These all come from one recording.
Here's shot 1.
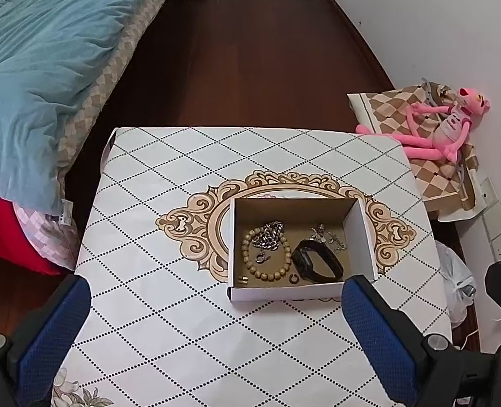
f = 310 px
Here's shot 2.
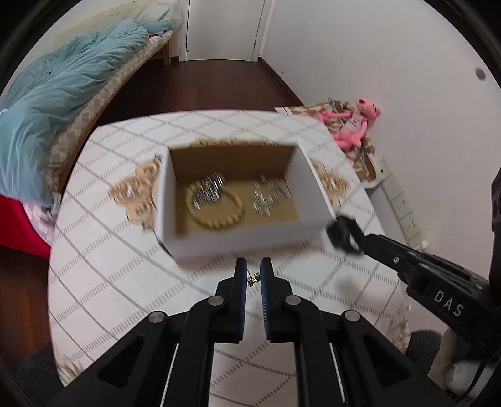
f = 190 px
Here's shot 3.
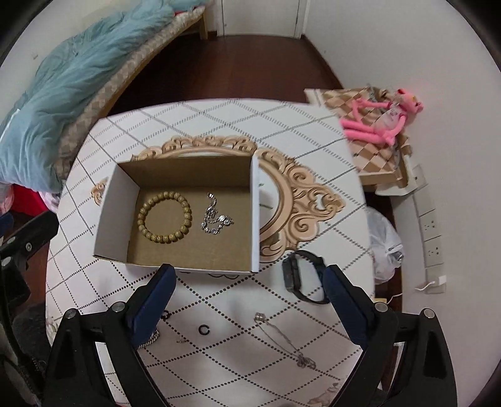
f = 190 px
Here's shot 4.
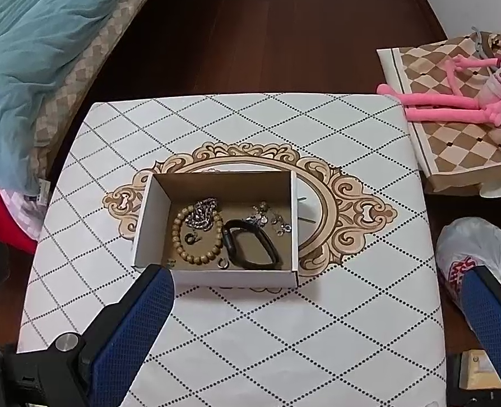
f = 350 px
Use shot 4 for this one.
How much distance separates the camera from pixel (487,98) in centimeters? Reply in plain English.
Close to 67.5 cm.
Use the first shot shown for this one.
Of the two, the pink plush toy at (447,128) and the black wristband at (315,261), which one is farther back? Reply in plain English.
That's the pink plush toy.
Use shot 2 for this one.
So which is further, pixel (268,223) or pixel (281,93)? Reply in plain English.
pixel (281,93)
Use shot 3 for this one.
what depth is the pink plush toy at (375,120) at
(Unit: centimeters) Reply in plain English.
Looks like 56.0 cm.
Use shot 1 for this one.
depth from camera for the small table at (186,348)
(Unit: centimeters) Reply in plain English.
I'd estimate 35.9 cm.
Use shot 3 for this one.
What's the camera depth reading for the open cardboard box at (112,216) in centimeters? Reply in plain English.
About 19.7 cm from the camera.
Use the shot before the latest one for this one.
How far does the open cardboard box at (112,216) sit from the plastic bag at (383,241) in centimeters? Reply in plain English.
Roughly 70.0 cm.
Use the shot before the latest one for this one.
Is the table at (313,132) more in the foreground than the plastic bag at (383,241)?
yes
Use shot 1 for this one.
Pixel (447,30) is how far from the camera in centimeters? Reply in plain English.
About 80.5 cm from the camera.
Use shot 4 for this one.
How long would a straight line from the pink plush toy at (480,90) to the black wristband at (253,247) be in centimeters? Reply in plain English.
My estimate is 72.0 cm.
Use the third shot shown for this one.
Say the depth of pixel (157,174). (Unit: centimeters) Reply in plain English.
Pixel (157,174) sits about 22.8 cm away.
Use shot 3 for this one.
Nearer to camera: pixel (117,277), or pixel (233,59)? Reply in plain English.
Closer: pixel (117,277)
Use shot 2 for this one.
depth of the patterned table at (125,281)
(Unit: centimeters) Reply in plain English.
Approximately 18.9 cm.
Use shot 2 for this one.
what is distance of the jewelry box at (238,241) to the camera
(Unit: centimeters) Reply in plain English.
Close to 19.4 cm.
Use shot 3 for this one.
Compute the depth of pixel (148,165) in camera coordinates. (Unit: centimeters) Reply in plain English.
20.9 cm from the camera.
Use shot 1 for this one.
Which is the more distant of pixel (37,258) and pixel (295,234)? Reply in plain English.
It's pixel (37,258).
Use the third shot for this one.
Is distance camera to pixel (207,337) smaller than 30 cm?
yes
